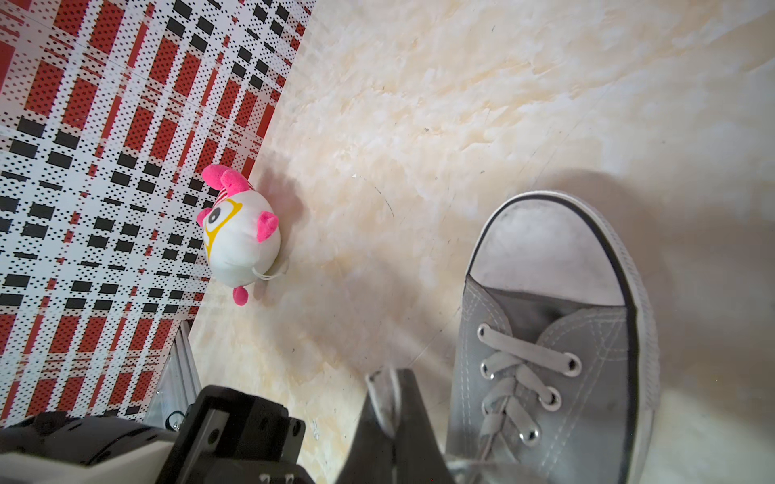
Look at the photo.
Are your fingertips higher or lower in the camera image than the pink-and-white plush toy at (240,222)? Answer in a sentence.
In the camera image, the fingertips appear lower than the pink-and-white plush toy at (240,222).

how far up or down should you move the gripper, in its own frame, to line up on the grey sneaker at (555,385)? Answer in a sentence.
In the gripper's own frame, the vertical correction needed to align with the grey sneaker at (555,385) is 20 millimetres down.

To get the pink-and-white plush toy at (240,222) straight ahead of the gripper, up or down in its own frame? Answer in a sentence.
For pointing at the pink-and-white plush toy at (240,222), the required vertical shift in the gripper's own frame is down.

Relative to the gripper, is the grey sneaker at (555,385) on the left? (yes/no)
no

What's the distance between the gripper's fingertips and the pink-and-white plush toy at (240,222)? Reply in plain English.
Straight-line range from the fingertips to the pink-and-white plush toy at (240,222): 310 millimetres.

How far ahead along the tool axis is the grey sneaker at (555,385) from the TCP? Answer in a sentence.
Projected onto the approach axis, the distance from the fingertips to the grey sneaker at (555,385) comes to 18 millimetres.

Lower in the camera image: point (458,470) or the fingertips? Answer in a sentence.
Point (458,470) is lower in the camera image.

